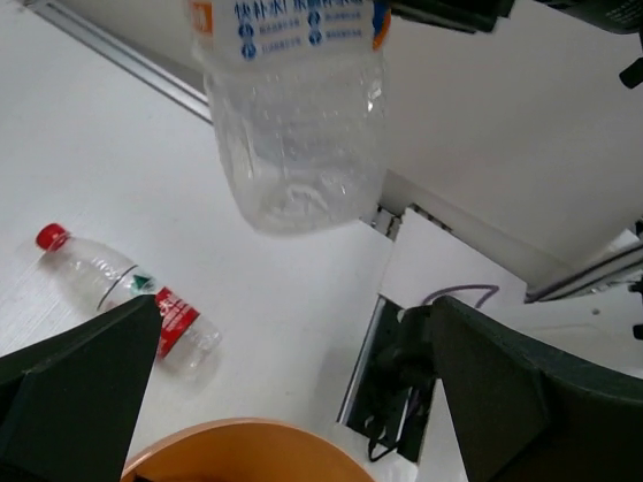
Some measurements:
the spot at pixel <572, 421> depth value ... 7.0 cm
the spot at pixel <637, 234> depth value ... 69.7 cm
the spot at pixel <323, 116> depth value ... 15.2 cm
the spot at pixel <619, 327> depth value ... 38.2 cm
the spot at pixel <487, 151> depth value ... 67.7 cm
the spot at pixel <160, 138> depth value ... 64.7 cm
